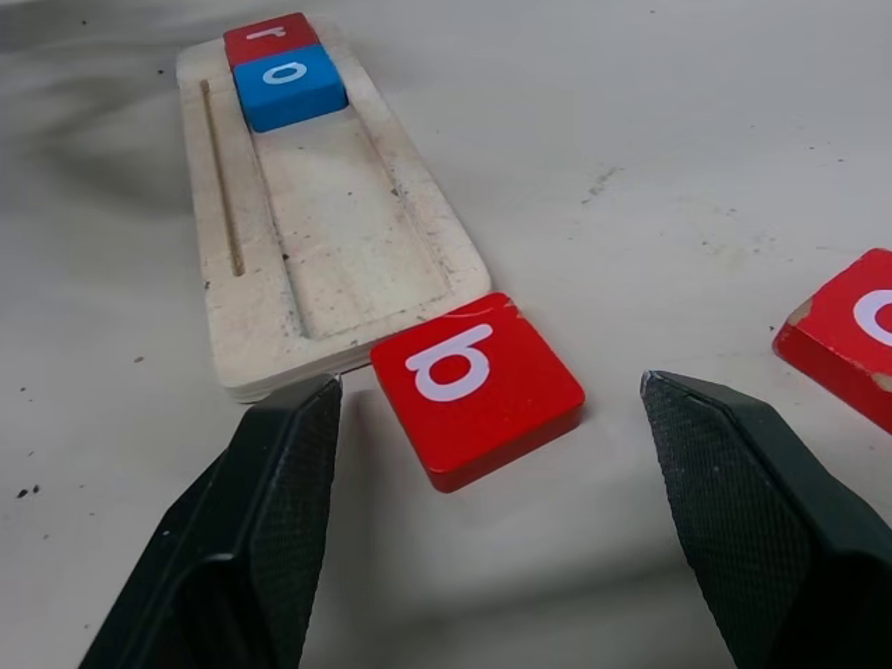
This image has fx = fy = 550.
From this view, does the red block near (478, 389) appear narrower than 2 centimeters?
no
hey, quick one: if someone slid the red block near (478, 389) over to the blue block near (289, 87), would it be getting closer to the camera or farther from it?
farther
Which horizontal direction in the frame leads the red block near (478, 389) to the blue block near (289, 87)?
left
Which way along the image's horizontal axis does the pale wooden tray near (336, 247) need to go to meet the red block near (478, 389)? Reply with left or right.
right
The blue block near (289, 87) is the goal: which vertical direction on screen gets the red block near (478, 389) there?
up
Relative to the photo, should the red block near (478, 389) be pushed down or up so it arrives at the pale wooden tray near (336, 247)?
up
